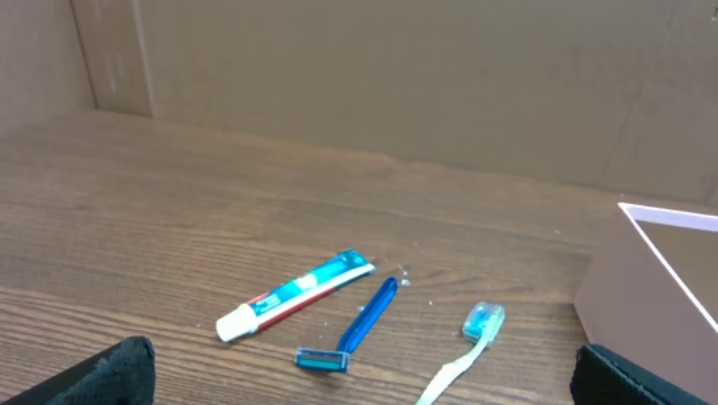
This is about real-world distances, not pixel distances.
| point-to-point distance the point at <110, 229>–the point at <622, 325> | 43.6 cm |
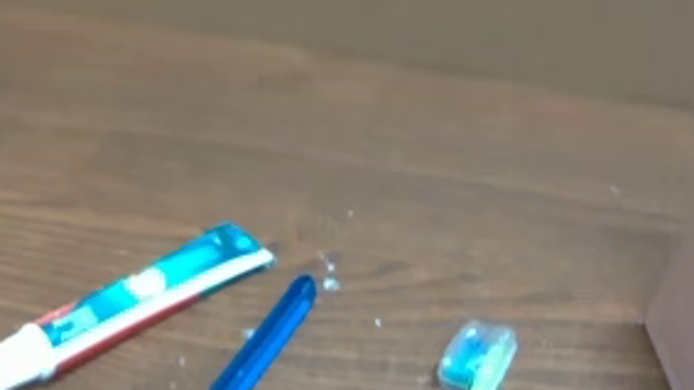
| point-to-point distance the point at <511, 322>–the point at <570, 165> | 16.8 cm |
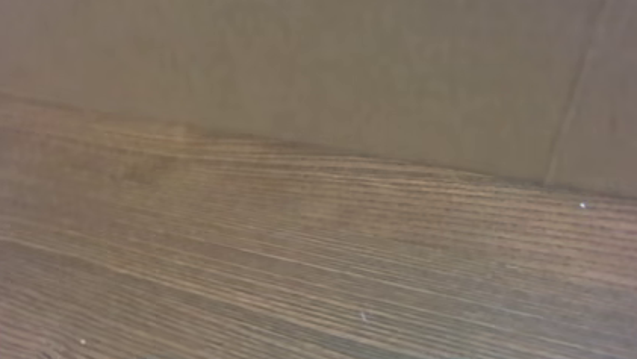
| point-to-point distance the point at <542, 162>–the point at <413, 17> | 13.6 cm |
